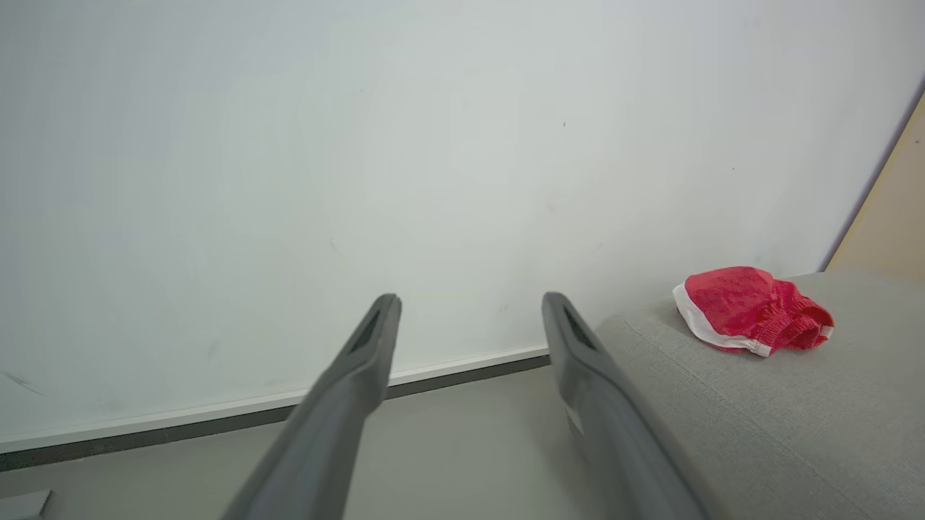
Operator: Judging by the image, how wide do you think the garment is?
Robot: 0.112 meters
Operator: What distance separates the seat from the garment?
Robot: 0.143 meters
